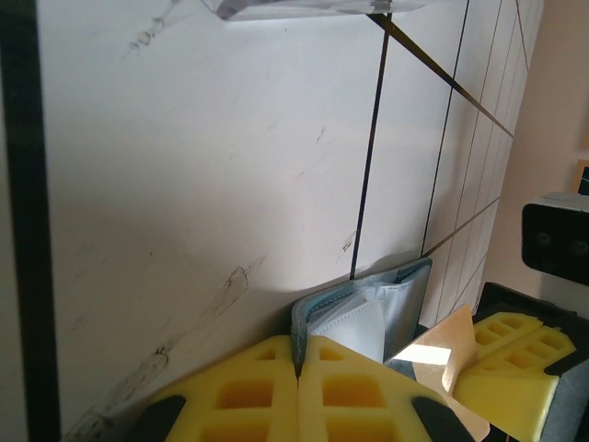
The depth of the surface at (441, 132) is 196 mm.
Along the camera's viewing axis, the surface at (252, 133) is 72 mm out.
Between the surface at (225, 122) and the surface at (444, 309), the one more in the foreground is the surface at (225, 122).
